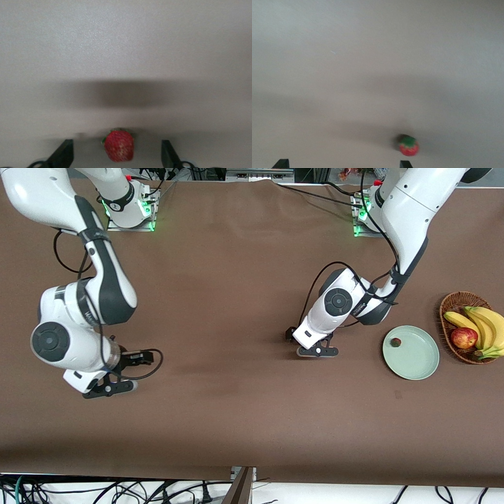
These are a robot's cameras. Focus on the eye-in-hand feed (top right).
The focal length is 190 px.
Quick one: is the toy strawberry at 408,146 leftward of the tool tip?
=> no
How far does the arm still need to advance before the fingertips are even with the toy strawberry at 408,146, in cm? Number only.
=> 13.6
